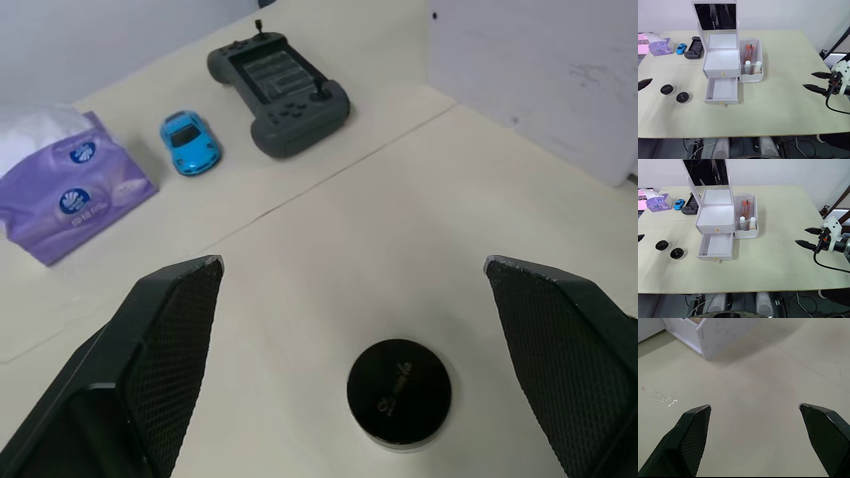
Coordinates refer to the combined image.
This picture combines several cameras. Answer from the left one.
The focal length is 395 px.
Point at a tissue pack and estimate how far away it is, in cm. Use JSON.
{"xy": [70, 194], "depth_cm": 33.5}
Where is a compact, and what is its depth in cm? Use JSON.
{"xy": [399, 391], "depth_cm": 18.8}
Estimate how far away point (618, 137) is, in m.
0.23
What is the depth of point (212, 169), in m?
0.38
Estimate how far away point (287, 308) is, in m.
0.26
